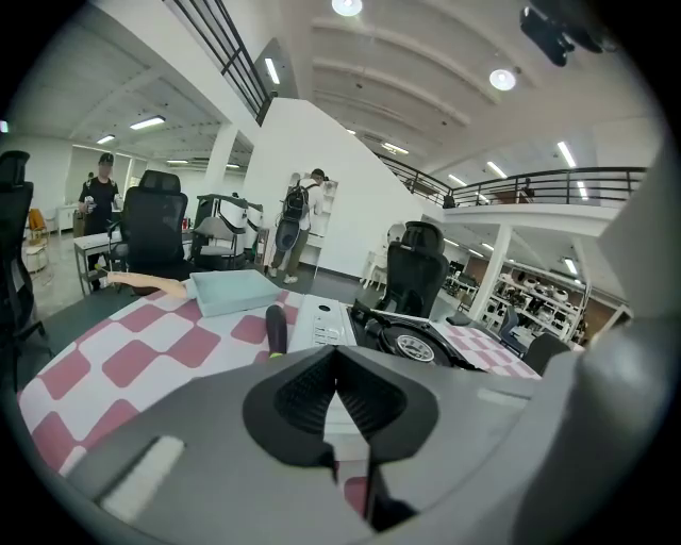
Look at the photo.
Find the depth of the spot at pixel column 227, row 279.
From the viewpoint of this photo, the spot at pixel column 227, row 279 is 40 centimetres away.
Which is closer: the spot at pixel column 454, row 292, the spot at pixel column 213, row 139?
Looking at the spot at pixel column 454, row 292 and the spot at pixel column 213, row 139, the camera sits closer to the spot at pixel column 213, row 139.
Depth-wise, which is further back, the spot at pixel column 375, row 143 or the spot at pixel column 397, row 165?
Out of the spot at pixel column 375, row 143 and the spot at pixel column 397, row 165, the one further from the camera is the spot at pixel column 375, row 143.
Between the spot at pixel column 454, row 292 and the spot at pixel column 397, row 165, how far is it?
The spot at pixel column 397, row 165 and the spot at pixel column 454, row 292 sit about 510 centimetres from each other.
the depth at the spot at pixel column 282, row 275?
The depth of the spot at pixel column 282, row 275 is 255 centimetres.
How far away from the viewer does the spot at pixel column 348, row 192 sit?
The depth of the spot at pixel column 348, row 192 is 297 centimetres.
